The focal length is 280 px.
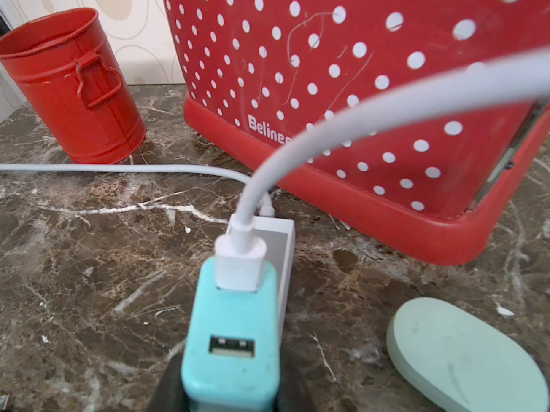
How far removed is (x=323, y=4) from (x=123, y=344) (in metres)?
0.212

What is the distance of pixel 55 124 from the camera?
0.244 m

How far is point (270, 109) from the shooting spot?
0.197 metres

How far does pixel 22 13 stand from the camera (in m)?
0.377

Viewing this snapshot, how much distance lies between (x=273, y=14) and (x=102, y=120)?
196 mm

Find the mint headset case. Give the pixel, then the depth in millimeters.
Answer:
(466, 371), 140 millimeters

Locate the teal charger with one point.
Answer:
(232, 349)

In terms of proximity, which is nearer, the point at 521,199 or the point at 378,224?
the point at 378,224

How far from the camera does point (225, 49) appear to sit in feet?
0.632

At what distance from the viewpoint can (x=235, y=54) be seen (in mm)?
188

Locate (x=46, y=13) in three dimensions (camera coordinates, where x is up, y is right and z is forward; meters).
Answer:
(0.270, -0.342, 0.375)

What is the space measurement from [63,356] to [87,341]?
0.054 ft

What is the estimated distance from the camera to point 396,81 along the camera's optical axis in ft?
0.449

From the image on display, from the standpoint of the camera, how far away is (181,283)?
0.196 m

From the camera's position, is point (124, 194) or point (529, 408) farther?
point (124, 194)

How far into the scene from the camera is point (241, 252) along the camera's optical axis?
0.075m

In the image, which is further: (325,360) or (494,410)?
(325,360)

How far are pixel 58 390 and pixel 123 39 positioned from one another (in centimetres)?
42.8

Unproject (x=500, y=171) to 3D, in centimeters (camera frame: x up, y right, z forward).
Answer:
(1.6, 10.7, 15.7)

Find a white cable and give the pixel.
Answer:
(397, 97)
